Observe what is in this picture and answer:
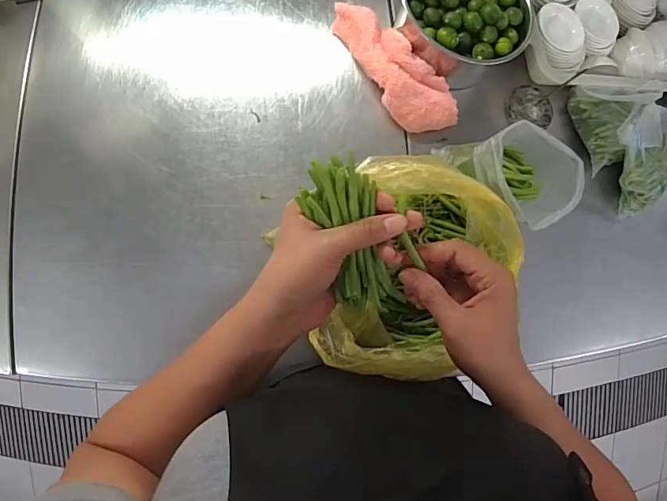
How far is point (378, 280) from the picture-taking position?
1.261 ft

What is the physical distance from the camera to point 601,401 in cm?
169.2

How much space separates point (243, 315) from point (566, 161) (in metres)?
0.35

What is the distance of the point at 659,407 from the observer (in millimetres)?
1713

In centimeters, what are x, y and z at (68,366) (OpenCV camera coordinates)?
(-35.3, 16.5, 57.5)

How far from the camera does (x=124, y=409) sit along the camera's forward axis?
14.79 inches

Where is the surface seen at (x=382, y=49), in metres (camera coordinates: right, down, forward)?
(0.067, -0.255, 0.583)

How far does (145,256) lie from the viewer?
586 mm

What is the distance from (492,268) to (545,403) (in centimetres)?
12.6

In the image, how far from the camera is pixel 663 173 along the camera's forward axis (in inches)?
23.01

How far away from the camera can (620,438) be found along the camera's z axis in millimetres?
1597

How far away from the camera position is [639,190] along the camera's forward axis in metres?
0.59

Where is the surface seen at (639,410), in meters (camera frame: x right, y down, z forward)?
(1.334, 0.721, 1.724)

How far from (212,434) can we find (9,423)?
66.27 inches

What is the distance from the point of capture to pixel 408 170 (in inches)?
17.30

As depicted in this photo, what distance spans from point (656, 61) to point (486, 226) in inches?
16.63
